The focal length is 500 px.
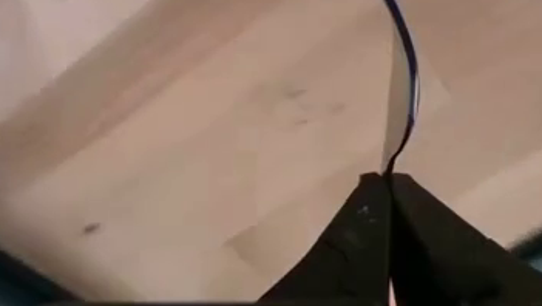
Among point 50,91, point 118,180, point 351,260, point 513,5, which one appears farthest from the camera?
point 118,180

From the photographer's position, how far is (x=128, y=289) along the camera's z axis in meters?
0.244

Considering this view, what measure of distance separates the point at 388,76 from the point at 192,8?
0.074 m

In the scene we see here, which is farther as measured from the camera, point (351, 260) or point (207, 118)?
point (207, 118)

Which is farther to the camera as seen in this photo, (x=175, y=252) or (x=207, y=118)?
(x=175, y=252)

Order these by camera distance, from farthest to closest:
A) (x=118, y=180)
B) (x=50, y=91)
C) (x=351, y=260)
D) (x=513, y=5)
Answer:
(x=118, y=180), (x=50, y=91), (x=513, y=5), (x=351, y=260)

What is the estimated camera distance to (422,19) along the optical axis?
16.8cm

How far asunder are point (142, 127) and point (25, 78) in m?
0.042

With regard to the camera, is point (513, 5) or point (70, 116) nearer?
point (513, 5)

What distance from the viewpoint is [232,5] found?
6.55 inches

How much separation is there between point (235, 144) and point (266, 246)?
0.185 feet

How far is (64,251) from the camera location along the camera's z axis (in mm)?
229

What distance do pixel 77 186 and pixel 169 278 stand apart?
0.062 metres

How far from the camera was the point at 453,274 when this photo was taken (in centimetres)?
6.3

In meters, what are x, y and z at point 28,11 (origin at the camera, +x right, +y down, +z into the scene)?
(-0.077, -0.046, 0.168)

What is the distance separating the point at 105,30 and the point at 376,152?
0.110m

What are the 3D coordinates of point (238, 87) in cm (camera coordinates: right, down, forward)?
(-1.1, -2.4, 18.4)

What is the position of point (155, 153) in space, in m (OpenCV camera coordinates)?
(-0.044, 0.000, 0.201)

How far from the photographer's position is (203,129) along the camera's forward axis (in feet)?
0.637

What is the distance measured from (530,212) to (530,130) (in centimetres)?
4.7

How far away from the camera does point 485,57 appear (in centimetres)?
17.7

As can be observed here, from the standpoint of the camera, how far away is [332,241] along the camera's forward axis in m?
0.074

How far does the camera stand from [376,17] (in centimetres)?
16.8
